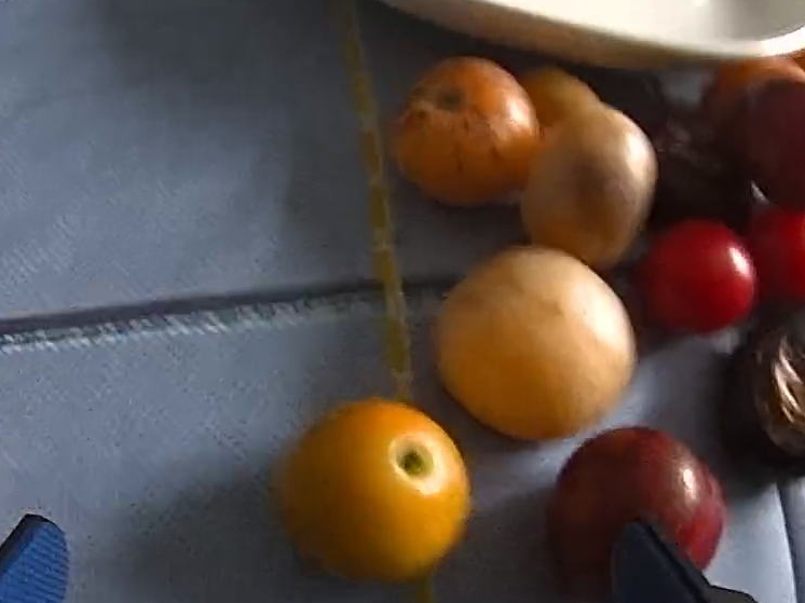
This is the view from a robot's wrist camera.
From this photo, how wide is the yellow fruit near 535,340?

4 centimetres, roughly.

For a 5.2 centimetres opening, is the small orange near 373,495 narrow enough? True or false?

True.

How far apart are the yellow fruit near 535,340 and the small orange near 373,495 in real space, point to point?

Looks like 5 centimetres.

